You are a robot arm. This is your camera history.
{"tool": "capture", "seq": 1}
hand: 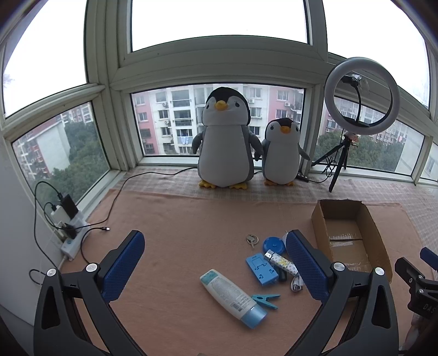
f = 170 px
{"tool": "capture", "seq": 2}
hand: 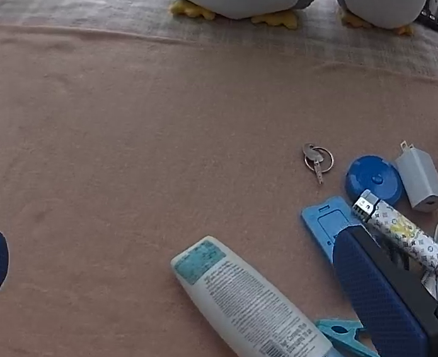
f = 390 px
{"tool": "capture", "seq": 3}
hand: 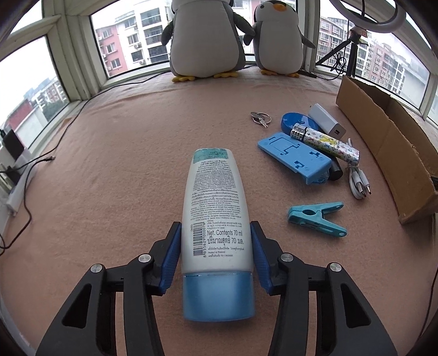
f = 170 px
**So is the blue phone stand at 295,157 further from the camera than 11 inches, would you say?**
No

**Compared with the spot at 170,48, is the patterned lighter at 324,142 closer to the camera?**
Yes

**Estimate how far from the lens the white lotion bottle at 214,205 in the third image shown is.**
4.2 inches or so.

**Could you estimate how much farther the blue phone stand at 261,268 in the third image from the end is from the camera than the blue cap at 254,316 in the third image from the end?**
3.4 inches, approximately.

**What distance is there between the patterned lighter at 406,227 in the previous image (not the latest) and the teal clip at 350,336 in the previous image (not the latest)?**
I get 3.4 inches.

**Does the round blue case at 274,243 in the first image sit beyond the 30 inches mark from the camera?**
No

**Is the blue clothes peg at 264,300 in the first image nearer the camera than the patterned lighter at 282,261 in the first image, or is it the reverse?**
The blue clothes peg is nearer.

